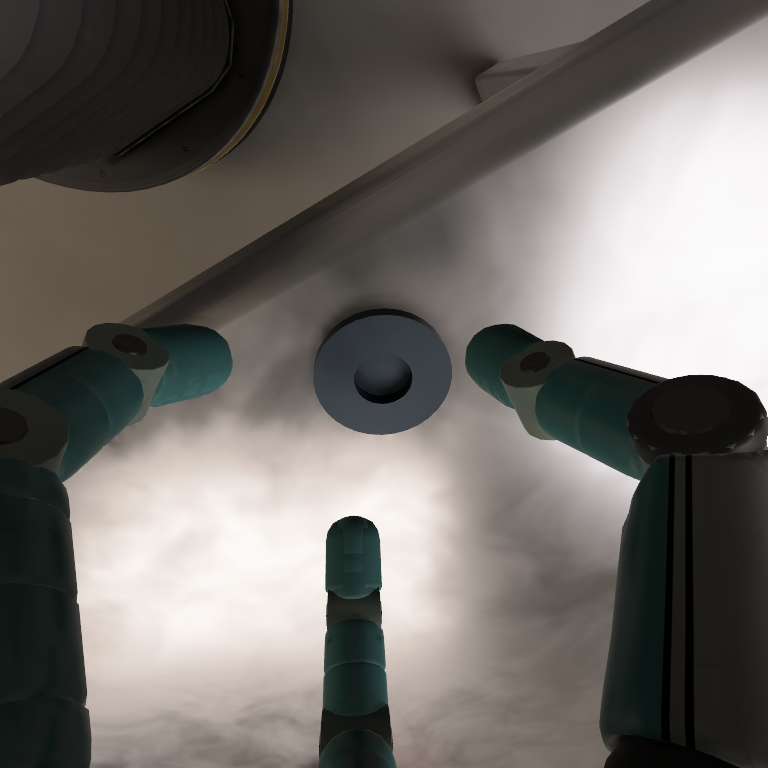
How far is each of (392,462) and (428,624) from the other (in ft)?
0.416

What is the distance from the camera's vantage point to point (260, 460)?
197mm

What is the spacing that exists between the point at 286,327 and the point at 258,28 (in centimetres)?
62.4

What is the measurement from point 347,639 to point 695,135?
184 mm

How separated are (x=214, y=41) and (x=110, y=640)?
60.8cm

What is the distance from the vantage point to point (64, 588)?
0.186 ft

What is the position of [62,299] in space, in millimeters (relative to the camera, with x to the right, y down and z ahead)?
(-699, -184, 1006)

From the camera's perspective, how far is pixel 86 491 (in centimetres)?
19.8

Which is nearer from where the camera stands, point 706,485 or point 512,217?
point 706,485

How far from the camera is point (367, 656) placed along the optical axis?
0.129m

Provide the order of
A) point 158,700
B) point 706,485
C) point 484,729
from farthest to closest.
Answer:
point 484,729 > point 158,700 > point 706,485

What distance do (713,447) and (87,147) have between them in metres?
0.642

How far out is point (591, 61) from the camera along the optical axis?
137 millimetres

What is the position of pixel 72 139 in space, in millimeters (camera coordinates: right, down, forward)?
(-293, -230, 436)

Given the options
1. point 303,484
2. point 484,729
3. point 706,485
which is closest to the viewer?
point 706,485

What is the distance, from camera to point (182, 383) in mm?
106

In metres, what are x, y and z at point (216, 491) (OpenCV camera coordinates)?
(-0.074, 0.047, 0.204)

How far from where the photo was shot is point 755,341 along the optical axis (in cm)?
18.4

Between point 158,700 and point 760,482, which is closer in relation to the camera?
point 760,482

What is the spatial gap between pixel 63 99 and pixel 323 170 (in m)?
0.620

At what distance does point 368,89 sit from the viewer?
0.848m

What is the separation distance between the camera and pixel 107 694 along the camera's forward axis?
28.2cm

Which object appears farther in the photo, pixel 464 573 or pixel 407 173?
pixel 464 573
